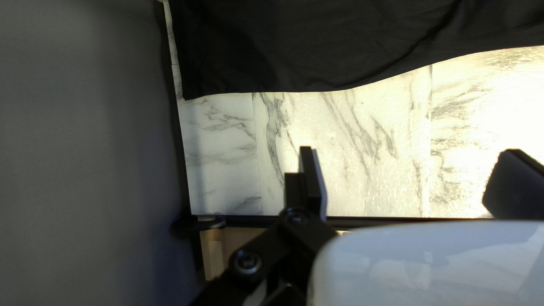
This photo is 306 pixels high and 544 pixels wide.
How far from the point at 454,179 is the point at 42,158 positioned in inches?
24.07

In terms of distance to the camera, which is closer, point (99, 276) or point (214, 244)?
point (99, 276)

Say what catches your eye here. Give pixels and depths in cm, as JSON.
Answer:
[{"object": "shirt", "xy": [340, 51], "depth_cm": 51.9}]

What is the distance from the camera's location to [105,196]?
0.471 meters

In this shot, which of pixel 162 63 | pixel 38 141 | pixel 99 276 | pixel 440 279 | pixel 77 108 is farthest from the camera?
pixel 162 63

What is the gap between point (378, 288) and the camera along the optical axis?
0.210ft

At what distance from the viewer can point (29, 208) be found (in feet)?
1.188

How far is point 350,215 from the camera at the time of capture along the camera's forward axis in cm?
57.6

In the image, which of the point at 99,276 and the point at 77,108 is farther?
the point at 99,276

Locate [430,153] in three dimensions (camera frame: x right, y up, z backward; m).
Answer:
(0.268, 0.011, -0.520)

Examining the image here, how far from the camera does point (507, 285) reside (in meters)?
0.062

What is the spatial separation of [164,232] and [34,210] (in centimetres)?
26.2

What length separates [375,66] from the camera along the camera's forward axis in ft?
1.672

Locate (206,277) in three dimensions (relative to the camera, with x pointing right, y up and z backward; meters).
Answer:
(-0.152, -0.265, -0.690)

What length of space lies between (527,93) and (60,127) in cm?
67.7

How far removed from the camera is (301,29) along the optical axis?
526 mm

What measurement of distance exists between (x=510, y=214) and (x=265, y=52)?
48.1cm

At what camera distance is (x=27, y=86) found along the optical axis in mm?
361
